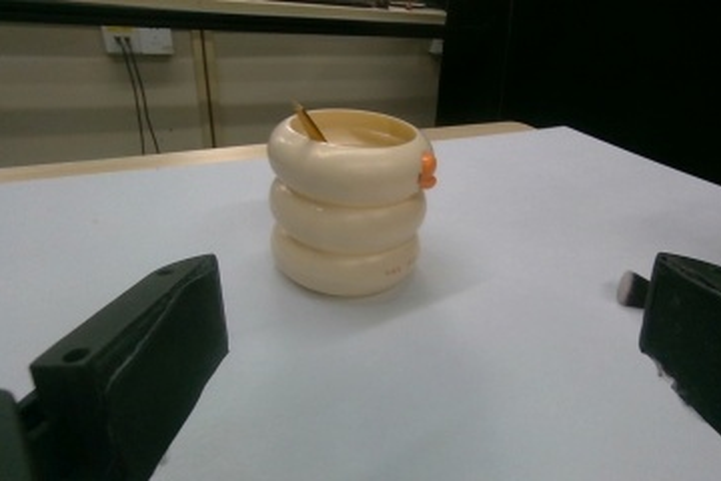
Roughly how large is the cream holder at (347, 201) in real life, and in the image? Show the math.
Actual span ~ 12.8 cm
Opposite edges: (345, 296), (352, 111)
Apparent span = sqrt((352 - 345)**2 + (296 - 111)**2) = 185 px
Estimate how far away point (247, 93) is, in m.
1.503
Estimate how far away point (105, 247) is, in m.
0.303
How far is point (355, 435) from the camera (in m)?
0.200
